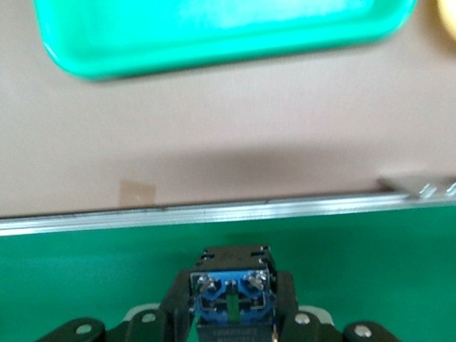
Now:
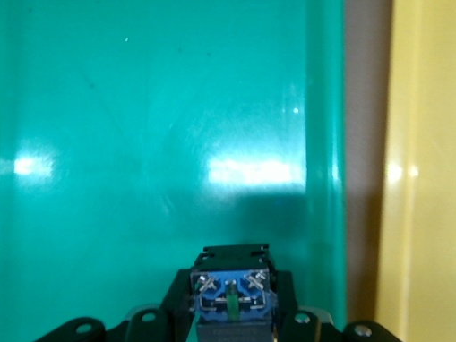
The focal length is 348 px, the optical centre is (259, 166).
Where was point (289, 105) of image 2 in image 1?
out of view
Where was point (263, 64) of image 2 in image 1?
out of view
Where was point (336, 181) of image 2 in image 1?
out of view
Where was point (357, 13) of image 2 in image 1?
out of view
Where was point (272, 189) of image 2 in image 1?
out of view
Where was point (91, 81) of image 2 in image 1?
out of view
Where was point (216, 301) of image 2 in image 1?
moved
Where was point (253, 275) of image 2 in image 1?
moved
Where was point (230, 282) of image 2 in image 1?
moved
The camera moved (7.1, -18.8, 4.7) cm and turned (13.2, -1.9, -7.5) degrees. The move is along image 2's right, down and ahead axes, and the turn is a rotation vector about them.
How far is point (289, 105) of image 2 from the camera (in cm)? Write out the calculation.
In image 1: out of view, so can't triangulate
Depth by eye ~ 22.4 cm
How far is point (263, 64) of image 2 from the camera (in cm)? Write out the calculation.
In image 1: out of view, so can't triangulate
Depth by eye ~ 22.8 cm
